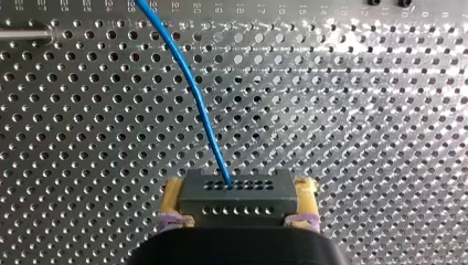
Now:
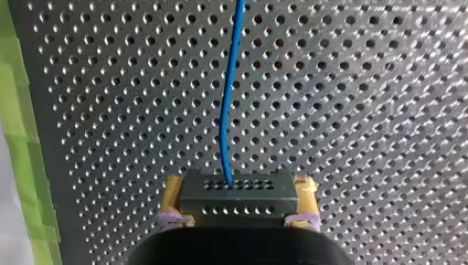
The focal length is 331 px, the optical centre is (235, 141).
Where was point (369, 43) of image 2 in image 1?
hidden
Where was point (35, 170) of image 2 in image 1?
out of view
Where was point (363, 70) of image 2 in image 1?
hidden
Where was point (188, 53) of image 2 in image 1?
[46, 197]
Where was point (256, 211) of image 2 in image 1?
moved
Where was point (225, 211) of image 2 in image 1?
moved
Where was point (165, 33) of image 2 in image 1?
[23, 183]
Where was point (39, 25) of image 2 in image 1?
out of view
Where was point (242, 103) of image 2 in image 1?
[101, 234]
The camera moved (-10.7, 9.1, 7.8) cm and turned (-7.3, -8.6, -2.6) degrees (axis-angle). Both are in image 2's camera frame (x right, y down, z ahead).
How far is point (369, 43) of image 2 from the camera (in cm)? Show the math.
In image 1: hidden, so can't triangulate
Depth ≈ 30.1 cm
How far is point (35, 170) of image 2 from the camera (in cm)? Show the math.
In image 1: out of view, so can't triangulate
Depth ≈ 40.2 cm
